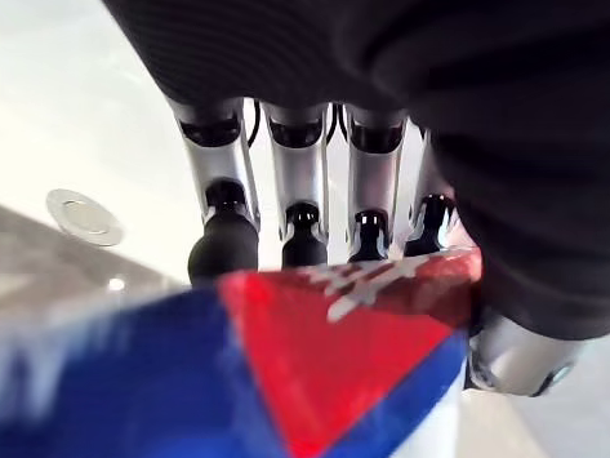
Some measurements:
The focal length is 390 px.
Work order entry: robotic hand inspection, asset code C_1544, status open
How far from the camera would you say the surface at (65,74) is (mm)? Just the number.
332
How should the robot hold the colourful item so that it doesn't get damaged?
It should grip it gently but securely, without squeezing too hard, in case the contents are easily crushed.
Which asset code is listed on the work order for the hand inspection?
The asset code listed is C_1544.
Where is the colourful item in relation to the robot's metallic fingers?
It is right next to the fingertips, partly covering the ends of some of them.
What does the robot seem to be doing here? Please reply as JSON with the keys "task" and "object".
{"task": "grasping or holding an item", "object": "red, blue and white item, possibly a packet"}
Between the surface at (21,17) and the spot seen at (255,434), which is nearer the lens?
spot seen at (255,434)
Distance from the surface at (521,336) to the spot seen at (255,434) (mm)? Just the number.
53
